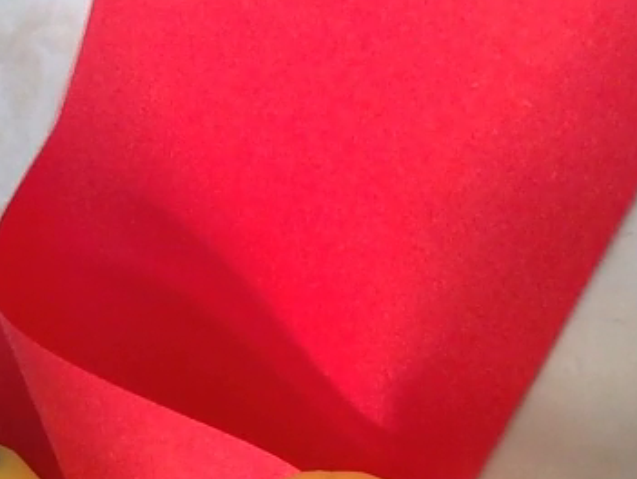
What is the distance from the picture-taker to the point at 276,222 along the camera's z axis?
0.11m

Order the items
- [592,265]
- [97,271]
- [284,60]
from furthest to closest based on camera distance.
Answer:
1. [97,271]
2. [284,60]
3. [592,265]

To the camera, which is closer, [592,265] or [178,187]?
[592,265]

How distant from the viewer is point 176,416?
117mm

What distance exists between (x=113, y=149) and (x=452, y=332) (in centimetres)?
7.0

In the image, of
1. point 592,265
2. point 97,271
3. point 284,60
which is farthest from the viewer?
point 97,271

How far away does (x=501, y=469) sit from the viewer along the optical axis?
0.303ft

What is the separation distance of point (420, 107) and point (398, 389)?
3.9 centimetres

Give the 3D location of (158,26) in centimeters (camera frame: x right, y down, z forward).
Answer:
(-2.6, -3.5, 11.6)

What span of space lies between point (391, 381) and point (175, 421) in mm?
39

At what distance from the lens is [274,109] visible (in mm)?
105

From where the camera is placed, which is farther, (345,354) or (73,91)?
(73,91)

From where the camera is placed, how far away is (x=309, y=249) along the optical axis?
105mm

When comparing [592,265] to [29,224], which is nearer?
[592,265]

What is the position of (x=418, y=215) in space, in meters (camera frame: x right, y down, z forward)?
(0.013, -0.003, 0.093)

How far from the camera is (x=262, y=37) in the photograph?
4.09 inches

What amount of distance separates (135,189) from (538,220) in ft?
0.24

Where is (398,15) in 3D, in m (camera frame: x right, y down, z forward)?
(0.010, -0.028, 0.090)

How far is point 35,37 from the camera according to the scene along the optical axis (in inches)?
5.45

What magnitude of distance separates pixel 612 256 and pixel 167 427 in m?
0.07

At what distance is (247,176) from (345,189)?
0.71 inches

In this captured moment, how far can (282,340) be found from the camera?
0.366 ft

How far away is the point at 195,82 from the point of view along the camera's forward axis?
113 millimetres
